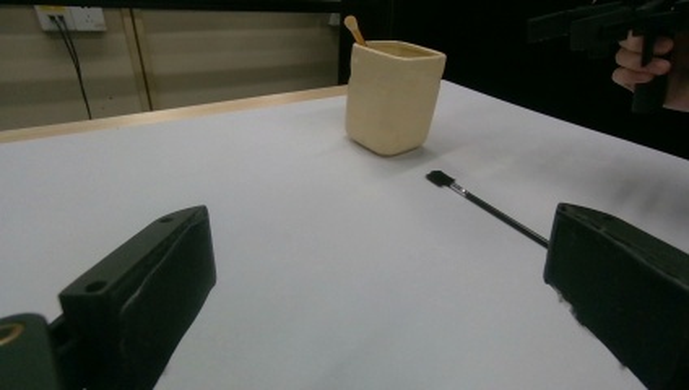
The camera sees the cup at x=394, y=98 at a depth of 36.0 centimetres.
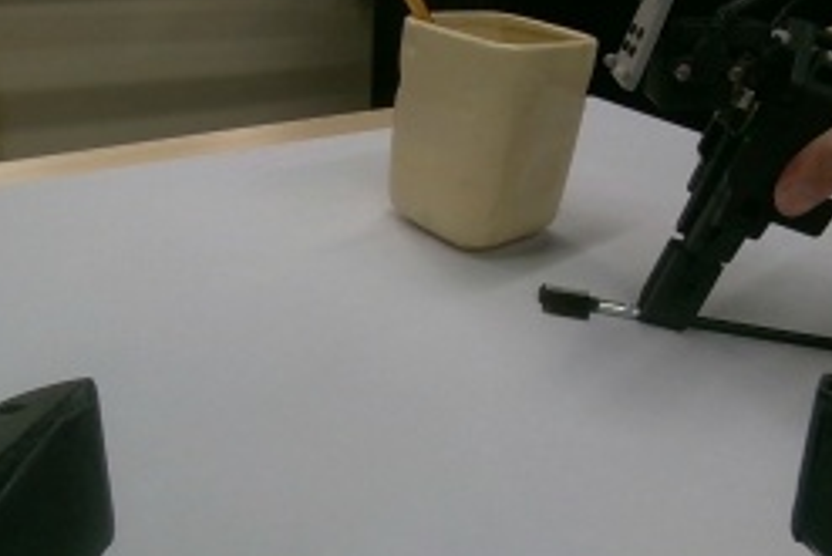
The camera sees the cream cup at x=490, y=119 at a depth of 36.0 centimetres.
